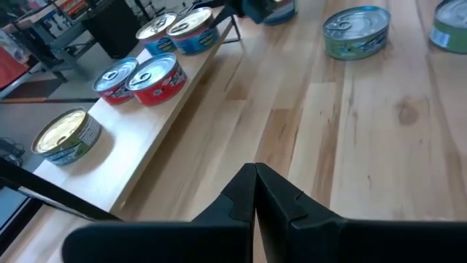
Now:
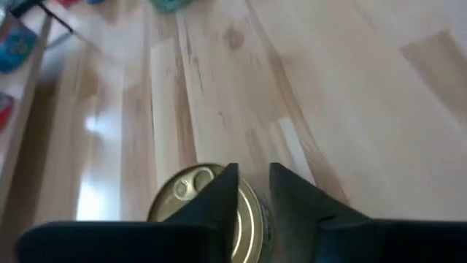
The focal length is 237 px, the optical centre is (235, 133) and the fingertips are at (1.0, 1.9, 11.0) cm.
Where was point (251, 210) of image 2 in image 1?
out of view
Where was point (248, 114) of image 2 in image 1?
[401, 193]
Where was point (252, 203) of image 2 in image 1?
out of view
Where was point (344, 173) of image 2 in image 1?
out of view
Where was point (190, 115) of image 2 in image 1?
[334, 161]
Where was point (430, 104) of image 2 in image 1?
out of view
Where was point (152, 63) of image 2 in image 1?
[307, 97]
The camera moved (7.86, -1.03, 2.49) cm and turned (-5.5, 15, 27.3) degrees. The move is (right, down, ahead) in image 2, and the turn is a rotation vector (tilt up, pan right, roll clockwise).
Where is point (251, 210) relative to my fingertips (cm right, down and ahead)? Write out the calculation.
Match in image 1: out of view, so can't triangulate
Estimated depth ≈ 14.7 cm
Right of the camera = (x − centre x) × depth ÷ focal length = (251 − 235) × 14.7 ÷ 237 = 1.0 cm
Down from the camera = (y − centre y) × depth ÷ focal length = (210 − 133) × 14.7 ÷ 237 = 4.8 cm
Offset = (right, down, depth) − fingertips = (1.0, 4.8, 14.7) − (1.0, 1.9, 11.0) = (0.0, 2.9, 3.7) cm
If I closed now, would that point be between the fingertips? no
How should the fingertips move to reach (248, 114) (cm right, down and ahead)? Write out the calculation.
Match in image 1: (401, 193)
Lens distortion: small
Without the rotation = (401, 193) rotated by (5.5, -15, -27.3) degrees = (325, 106)
Shift in x = 325 − 248 = 77 px
Pixels from centre = 325 − 235 = 90 px
Depth = (focal length × move right − pixels from centre × move ahead) ÷ shift = (237 × 7.86 − 90 × 2.49) ÷ 77 = (1862.82 − 224.1) ÷ 77 = 1638.72 ÷ 77 = 21.3 cm
Right of the camera = (x − centre x) × depth ÷ focal length = (248 − 235) × 21.3 ÷ 237 = 1.2 cm
Down from the camera = (y − centre y) × depth ÷ focal length = (114 − 133) × 21.3 ÷ 237 = -1.7 cm
Offset = (right, down, depth) − fingertips = (1.2, -1.7, 21.3) − (1.0, 1.9, 11.0) = (0.2, -3.6, 10.3) cm
If I closed now, would that point be between the fingertips? no
